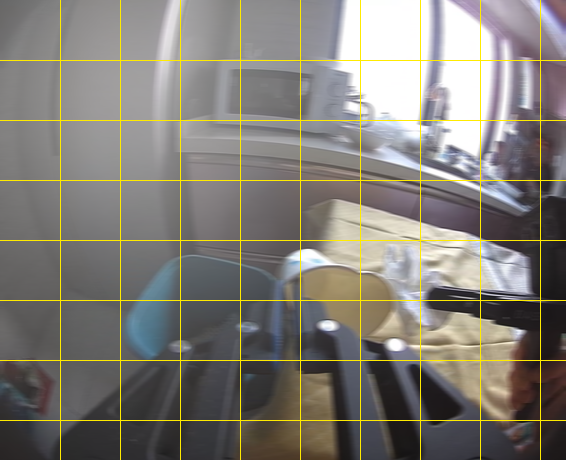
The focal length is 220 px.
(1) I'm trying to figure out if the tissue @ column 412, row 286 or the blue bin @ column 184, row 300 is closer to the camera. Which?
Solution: tissue
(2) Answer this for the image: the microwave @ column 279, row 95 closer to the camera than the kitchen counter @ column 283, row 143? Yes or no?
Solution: No
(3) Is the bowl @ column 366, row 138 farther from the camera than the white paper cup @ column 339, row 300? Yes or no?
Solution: Yes
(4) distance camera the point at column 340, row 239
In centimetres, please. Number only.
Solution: 33.4
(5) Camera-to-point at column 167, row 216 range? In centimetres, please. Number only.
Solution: 55.0
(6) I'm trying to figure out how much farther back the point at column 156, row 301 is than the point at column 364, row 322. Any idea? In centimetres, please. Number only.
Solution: 12.9
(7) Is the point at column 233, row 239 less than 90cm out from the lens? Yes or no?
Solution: Yes
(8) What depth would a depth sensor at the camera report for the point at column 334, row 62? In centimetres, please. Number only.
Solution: 62.3
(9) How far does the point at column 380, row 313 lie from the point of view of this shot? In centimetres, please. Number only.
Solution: 14.0
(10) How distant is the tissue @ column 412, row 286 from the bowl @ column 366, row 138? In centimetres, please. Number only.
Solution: 62.7
